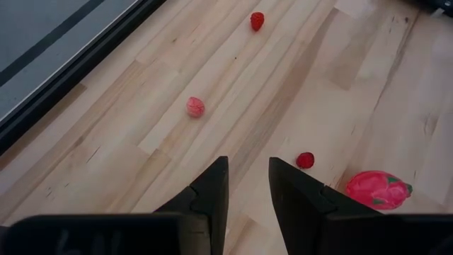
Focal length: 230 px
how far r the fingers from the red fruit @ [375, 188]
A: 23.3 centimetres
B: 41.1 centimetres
A
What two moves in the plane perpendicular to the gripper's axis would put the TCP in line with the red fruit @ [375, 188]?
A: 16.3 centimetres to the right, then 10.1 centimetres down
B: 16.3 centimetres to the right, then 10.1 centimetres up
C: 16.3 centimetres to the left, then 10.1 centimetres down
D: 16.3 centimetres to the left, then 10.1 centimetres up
A
